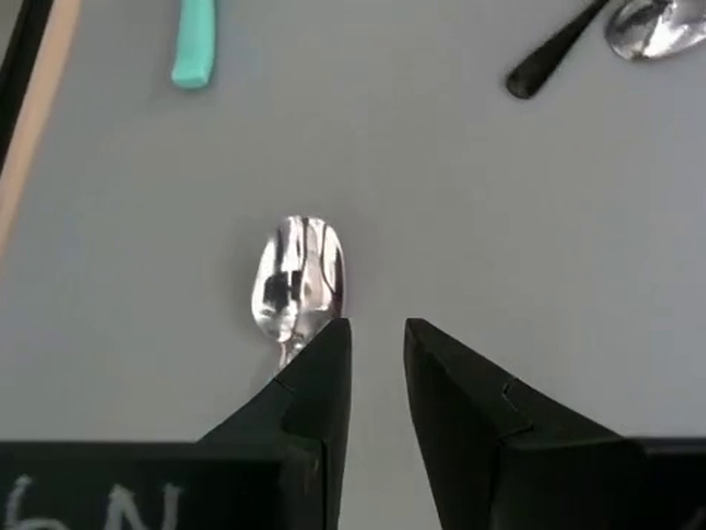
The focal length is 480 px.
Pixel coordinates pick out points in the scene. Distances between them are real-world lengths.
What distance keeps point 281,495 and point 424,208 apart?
20.3 centimetres

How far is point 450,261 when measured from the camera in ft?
0.727

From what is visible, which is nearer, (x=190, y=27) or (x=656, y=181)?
(x=656, y=181)

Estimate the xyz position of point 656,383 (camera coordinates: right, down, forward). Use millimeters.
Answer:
(127, 49, 202)

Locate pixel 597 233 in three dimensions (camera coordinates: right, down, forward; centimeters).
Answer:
(11.2, -1.5, 22.0)

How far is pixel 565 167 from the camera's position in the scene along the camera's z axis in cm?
22.9

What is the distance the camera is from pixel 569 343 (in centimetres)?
20.8

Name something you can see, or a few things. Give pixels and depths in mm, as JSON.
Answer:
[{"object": "silver spoon", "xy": [300, 287], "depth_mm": 209}]

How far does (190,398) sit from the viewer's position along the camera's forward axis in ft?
0.702

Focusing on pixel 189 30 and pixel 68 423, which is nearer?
pixel 68 423

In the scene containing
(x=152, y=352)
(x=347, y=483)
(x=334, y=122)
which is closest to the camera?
(x=347, y=483)

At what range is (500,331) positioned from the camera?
0.212 meters

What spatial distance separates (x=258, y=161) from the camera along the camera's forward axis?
0.794 feet

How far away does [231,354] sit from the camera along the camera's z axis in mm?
218

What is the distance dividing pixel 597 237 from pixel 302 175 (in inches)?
5.58

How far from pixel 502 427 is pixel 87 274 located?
0.228m

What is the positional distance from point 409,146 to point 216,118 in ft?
0.336

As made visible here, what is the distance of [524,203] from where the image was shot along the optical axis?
22.6 cm
